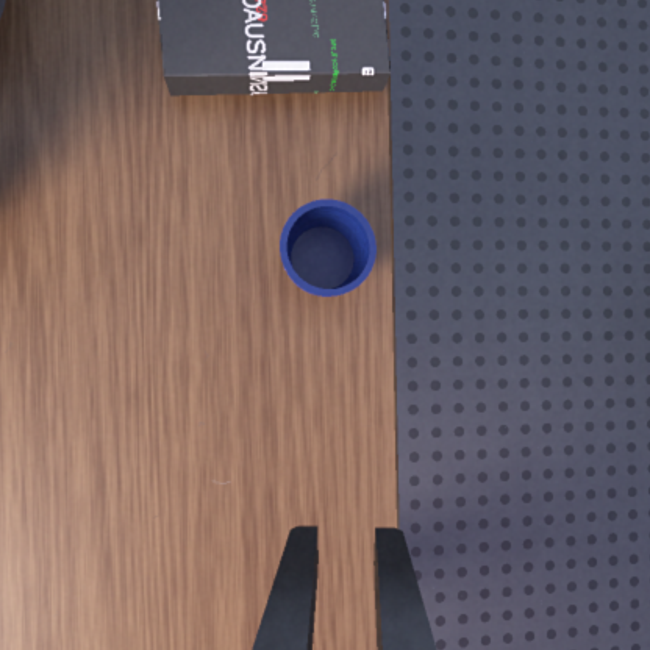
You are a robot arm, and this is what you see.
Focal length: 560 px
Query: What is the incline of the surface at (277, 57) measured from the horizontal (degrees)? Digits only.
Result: 0
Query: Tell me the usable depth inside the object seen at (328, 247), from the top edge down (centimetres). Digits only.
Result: 2.8
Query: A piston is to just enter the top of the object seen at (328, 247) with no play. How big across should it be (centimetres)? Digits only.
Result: 4.0
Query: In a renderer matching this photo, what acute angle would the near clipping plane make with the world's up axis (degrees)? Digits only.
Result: 83
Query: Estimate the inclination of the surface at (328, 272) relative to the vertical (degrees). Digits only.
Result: 90
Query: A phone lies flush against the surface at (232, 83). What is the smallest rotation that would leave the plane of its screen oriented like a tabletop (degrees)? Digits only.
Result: 89
